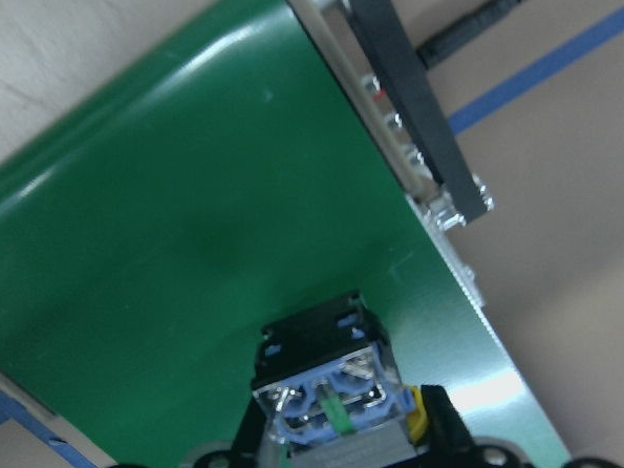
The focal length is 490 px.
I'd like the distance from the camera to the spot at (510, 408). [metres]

It's 0.198 m away.

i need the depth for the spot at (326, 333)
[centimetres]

Approximately 13.9 cm.

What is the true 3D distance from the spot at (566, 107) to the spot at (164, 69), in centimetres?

Roughly 17.8 cm in a straight line.

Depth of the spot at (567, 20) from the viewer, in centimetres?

20.5 cm from the camera.

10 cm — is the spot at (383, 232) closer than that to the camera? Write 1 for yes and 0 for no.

0

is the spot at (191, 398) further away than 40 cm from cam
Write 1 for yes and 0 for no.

0

